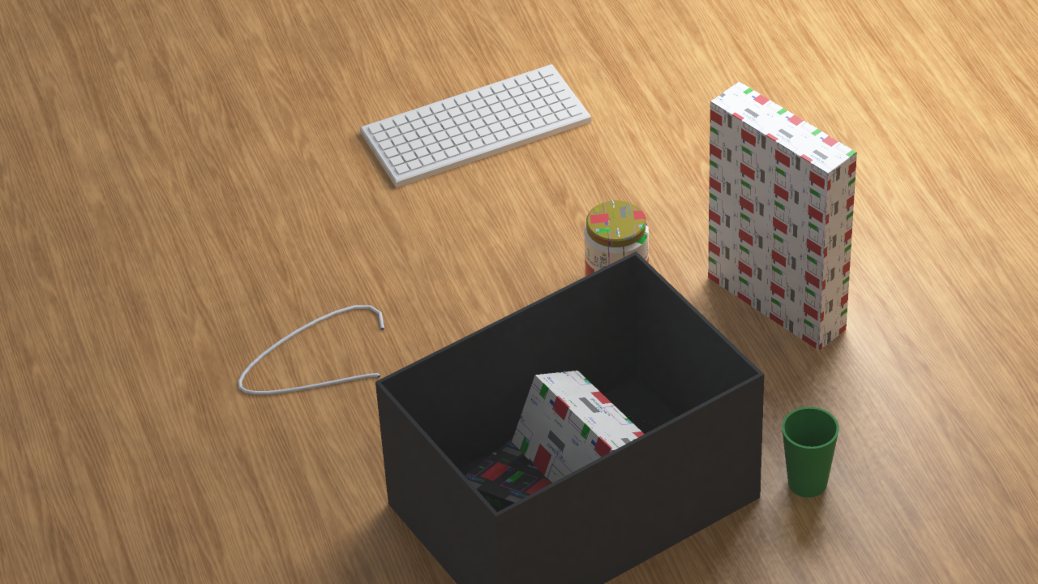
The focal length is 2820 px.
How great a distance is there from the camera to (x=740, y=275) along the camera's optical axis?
12.160ft

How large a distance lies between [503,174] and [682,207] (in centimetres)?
25.8

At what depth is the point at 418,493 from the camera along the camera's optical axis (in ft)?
11.122

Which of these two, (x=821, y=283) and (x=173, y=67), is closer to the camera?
(x=821, y=283)

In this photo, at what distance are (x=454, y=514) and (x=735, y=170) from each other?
0.611 m

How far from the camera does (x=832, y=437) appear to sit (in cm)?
345.4

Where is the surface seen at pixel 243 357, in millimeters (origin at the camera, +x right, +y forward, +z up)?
(-360, 3696, -85)

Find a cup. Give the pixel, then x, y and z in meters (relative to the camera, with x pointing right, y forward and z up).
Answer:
(809, 449), at (0.351, 3.410, -0.190)

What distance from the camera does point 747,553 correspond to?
11.238ft

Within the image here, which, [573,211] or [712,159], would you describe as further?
[573,211]

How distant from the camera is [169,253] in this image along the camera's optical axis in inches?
151.28

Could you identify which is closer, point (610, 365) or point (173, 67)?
point (610, 365)

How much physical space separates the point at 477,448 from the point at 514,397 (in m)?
0.082

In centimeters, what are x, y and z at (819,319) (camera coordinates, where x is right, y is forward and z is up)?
(38.6, 362.6, -3.6)

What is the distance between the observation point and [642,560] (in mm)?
3419

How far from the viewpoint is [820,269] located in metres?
3.566

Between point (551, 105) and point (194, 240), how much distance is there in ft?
1.794

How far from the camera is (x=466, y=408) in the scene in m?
3.474
